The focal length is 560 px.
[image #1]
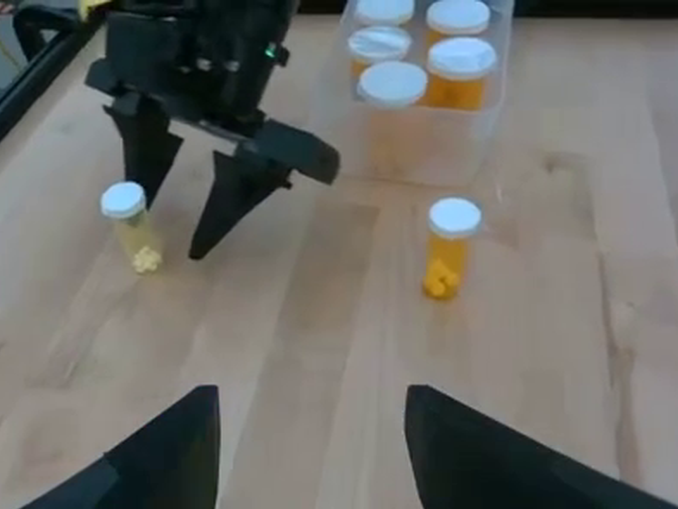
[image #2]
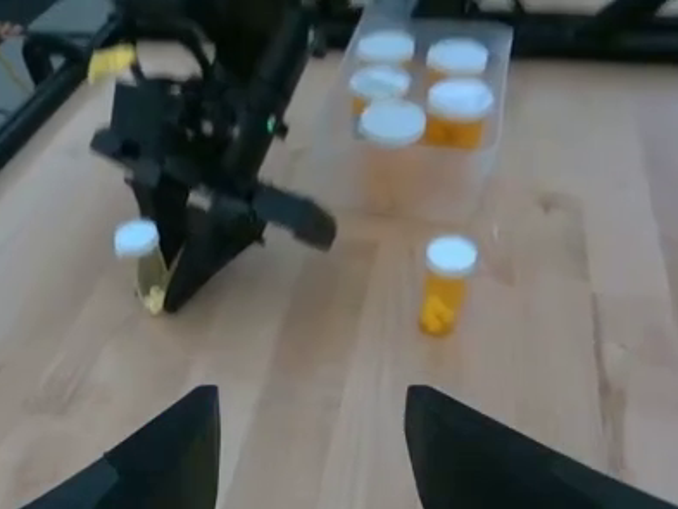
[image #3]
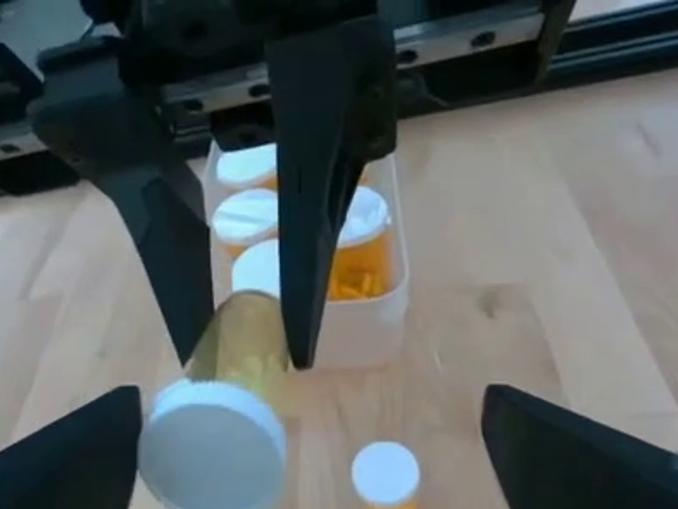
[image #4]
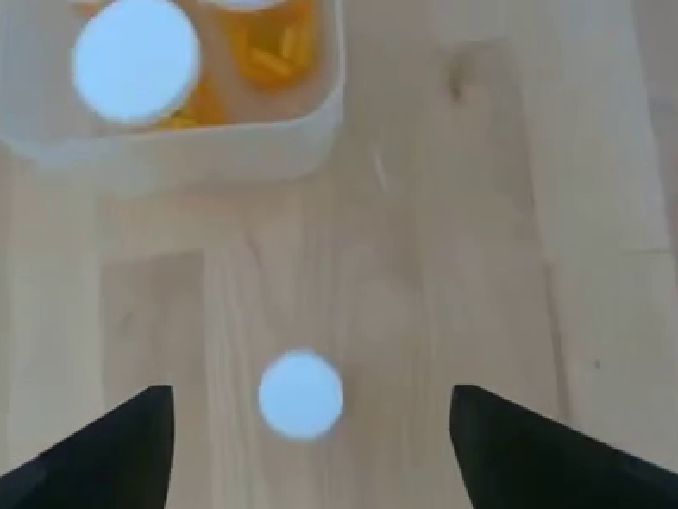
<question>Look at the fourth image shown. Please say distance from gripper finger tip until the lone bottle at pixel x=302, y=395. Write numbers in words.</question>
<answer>Five centimetres.</answer>
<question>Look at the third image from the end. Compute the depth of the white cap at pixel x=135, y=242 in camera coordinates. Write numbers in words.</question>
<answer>Thirty-three centimetres.</answer>
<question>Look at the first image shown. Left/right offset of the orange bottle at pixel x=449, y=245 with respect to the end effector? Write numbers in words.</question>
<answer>Right nine centimetres.</answer>
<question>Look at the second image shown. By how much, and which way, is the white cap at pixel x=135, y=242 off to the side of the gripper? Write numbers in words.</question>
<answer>Left nine centimetres.</answer>
